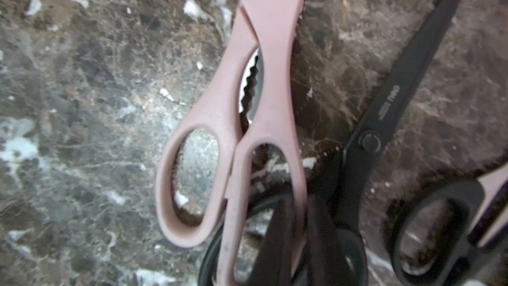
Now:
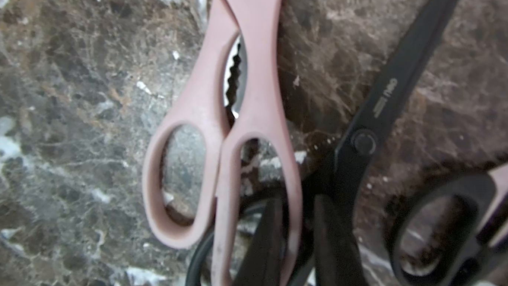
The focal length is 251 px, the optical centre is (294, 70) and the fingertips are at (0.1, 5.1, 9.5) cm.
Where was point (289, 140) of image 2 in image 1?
[299, 145]
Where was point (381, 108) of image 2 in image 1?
[385, 112]
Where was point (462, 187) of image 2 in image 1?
[454, 191]
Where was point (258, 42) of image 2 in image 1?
[275, 55]
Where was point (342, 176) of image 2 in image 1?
[349, 175]
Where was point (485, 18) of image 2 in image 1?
[475, 44]
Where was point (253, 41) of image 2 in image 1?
[270, 54]
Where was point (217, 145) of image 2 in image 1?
[230, 148]
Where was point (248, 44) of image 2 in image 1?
[265, 56]
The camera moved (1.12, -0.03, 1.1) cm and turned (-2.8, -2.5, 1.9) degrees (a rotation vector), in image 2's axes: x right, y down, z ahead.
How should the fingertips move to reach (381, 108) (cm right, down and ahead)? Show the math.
In image 1: (385, 112)
Lens distortion: small
Corrected for the turn = (385, 112) rotated by (2.8, 2.5, -1.9) degrees = (398, 97)
Shift in x = 398 − 381 = 17 px
Pixels from centre = 398 − 294 = 104 px
Depth = (focal length × move right − pixels from centre × move ahead) / shift = (251 × 1.12 − 104 × 1.1) / 17 = (281.12 − 114.4) / 17 = 166.72 / 17 = 9.8 cm
Right of the camera = (x − centre x) × depth / focal length = (381 − 294) × 9.8 / 251 = 3.4 cm
Down from the camera = (y − centre y) × depth / focal length = (108 − 70) × 9.8 / 251 = 1.5 cm
From the fingertips = (right, down, depth) − fingertips = (3.4, 1.5, 9.8) − (0.1, 5.1, 9.5) = (3.3, -3.6, 0.3) cm
Between the fingers? no
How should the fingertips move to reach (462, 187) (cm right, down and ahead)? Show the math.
In image 1: (454, 191)
Lens distortion: small
Corrected for the turn = (454, 191) rotated by (2.8, 2.5, -1.9) degrees = (470, 174)
Shift in y = 174 − 187 = -13 px
Pixels from centre = 174 − 70 = 104 px
Depth = (focal length × move down − pixels from centre × move ahead) / shift = (251 × (-0.03) − 104 × 1.1) / (-13) = (-7.53 − 114.4) / (-13) = -121.93 / (-13) = 9.4 cm
Right of the camera ≈ 6.3 cm
Down from the camera ≈ 4.1 cm
From the fingertips = (right, down, depth) − fingertips = (6.3, 4.1, 9.4) − (0.1, 5.1, 9.5) = (6.2, -1.0, -0.1) cm
Between the fingers? no
